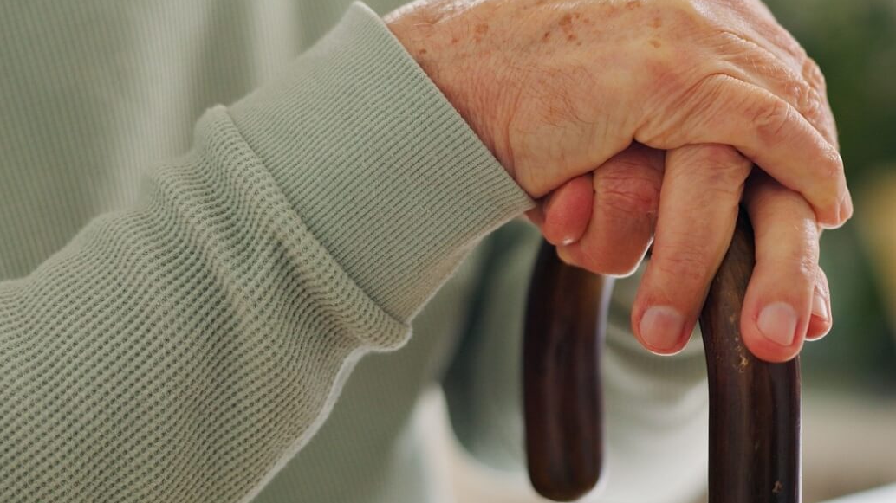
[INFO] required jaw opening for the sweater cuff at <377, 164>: 8 centimeters
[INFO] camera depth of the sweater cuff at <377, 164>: 55 centimeters
